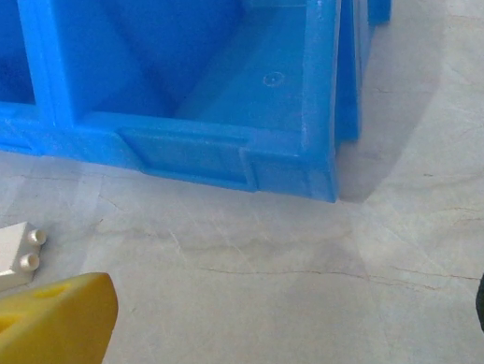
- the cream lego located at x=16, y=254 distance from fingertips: 18.4 cm
